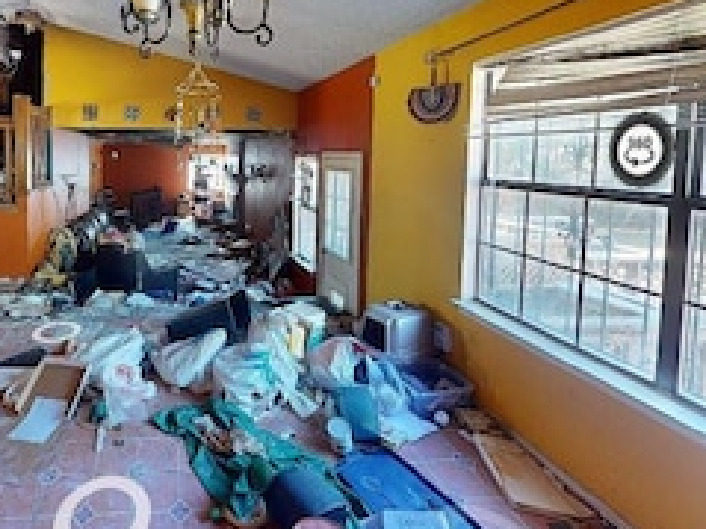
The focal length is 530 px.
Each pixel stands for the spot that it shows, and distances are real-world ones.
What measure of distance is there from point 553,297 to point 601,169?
0.69 m

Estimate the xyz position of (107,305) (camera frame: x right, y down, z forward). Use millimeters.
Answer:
(-2385, 375, 4587)

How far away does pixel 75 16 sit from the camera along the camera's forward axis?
4797 millimetres

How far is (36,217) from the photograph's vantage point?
5.32 metres

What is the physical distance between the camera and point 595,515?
2553 mm

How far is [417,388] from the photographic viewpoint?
326 cm

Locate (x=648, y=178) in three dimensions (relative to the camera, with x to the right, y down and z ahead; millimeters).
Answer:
(1113, -378, 2459)

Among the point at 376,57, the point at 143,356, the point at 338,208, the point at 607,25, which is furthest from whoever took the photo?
the point at 338,208

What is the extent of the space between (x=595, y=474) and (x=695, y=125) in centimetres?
143

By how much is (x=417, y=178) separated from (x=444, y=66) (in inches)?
29.6

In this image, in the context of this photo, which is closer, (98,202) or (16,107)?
(16,107)

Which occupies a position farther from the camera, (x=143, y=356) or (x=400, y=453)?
(x=143, y=356)

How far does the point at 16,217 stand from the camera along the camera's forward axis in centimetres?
497

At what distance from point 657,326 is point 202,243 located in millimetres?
7094

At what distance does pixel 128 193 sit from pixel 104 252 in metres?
6.16

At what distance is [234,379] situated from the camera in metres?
2.99

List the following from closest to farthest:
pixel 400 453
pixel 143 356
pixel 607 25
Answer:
pixel 607 25
pixel 400 453
pixel 143 356

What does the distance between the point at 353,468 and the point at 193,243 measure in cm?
660

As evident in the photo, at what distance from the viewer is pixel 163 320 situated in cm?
440

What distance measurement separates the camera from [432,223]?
3.61 metres

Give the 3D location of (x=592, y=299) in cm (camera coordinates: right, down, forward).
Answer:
(101, 13, 281)

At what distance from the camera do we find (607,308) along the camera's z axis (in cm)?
276

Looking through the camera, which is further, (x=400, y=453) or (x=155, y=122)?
(x=155, y=122)
